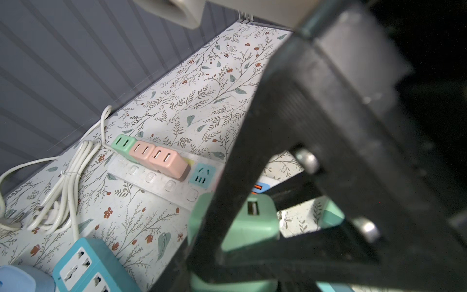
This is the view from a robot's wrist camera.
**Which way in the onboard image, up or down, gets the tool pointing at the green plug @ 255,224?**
up

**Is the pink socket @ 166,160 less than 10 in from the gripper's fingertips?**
Yep.

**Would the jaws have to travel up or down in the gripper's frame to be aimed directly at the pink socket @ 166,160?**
Down.

